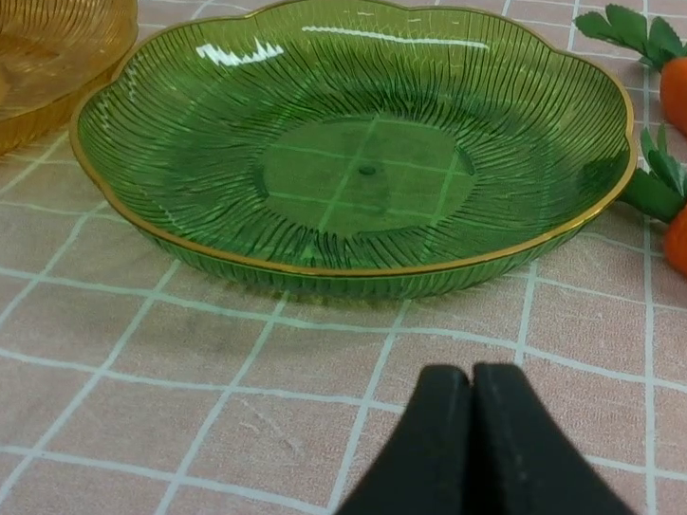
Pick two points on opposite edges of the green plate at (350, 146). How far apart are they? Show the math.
True span ≈ 23.5 cm
Edges: (70, 127), (633, 167)
Span in pixels = √((633 − 70)² + (167 − 127)²) = 564 px
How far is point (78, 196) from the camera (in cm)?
39.0
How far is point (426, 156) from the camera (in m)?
0.43
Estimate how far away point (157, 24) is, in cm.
54.5
